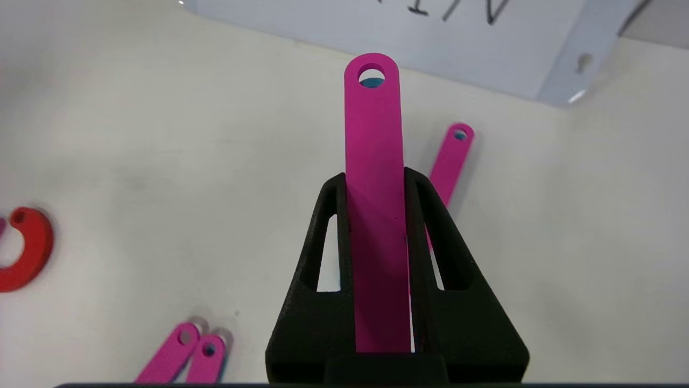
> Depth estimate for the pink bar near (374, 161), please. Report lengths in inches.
Maybe 5in.
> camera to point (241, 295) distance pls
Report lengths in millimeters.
249mm.
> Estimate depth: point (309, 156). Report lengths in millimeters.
Approximately 272mm.
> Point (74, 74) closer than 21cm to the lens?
No.
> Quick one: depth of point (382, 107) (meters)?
0.12m, roughly.
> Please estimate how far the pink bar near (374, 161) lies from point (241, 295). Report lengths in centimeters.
17cm
